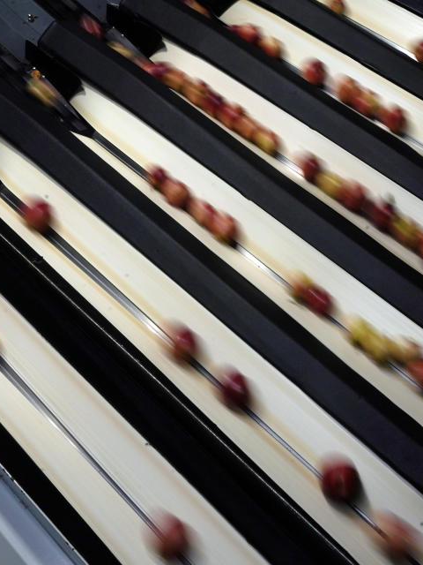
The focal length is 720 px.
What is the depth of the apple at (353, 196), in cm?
209.6
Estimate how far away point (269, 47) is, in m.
2.479
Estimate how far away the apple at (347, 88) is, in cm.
234.6
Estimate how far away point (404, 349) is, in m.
1.815
